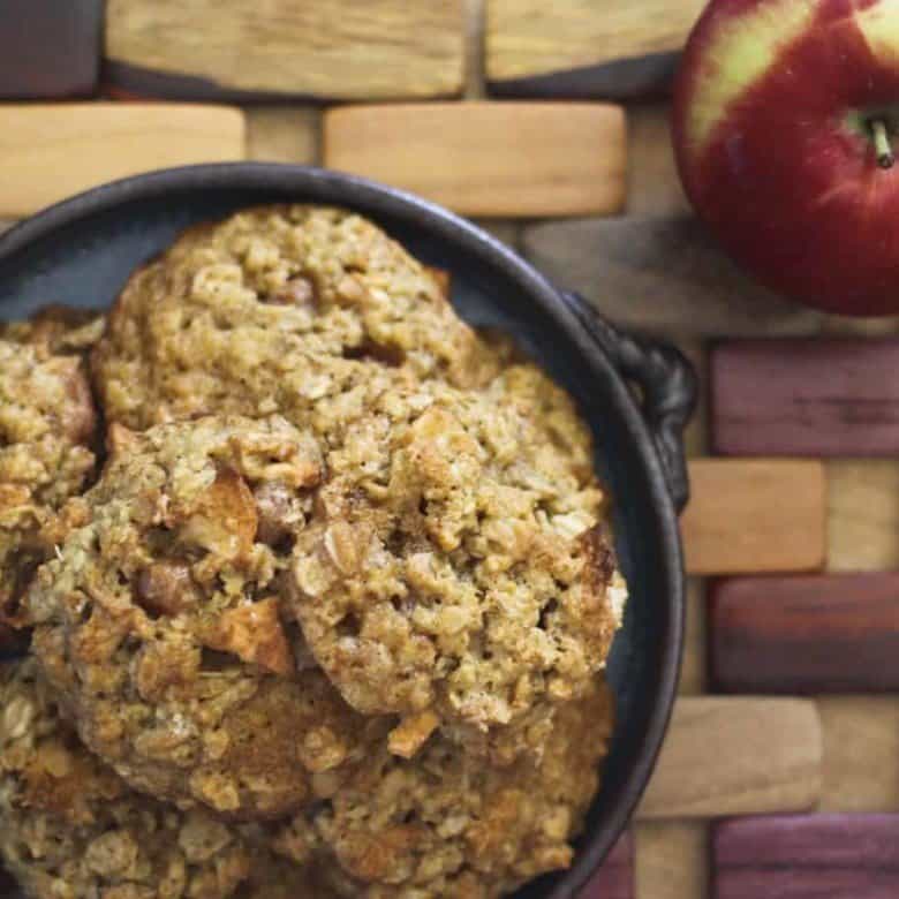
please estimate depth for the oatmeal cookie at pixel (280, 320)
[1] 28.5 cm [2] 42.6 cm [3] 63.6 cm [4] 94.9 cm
[2] 42.6 cm
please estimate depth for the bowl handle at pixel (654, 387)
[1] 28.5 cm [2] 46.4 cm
[2] 46.4 cm
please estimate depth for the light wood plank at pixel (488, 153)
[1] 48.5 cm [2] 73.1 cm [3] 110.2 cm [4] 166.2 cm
[1] 48.5 cm
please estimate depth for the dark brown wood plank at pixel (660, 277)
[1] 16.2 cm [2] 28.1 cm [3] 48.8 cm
[3] 48.8 cm
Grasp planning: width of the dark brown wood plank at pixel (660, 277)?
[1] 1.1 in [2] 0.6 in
[1] 1.1 in
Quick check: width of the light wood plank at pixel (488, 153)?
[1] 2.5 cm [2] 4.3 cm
[1] 2.5 cm
